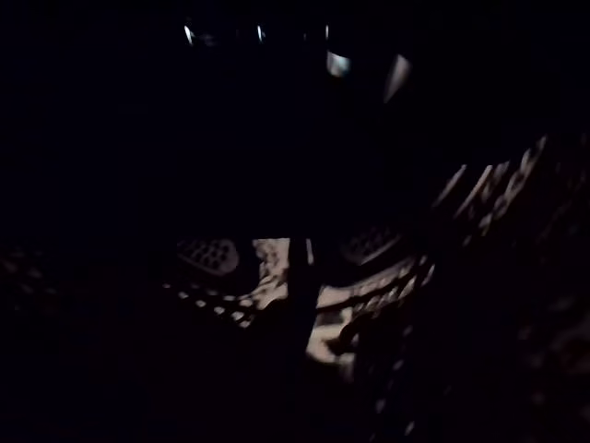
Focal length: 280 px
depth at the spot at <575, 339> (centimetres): 7.3
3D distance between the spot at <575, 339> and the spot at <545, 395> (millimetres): 17
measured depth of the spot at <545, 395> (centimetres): 7.2
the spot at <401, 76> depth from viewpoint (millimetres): 193
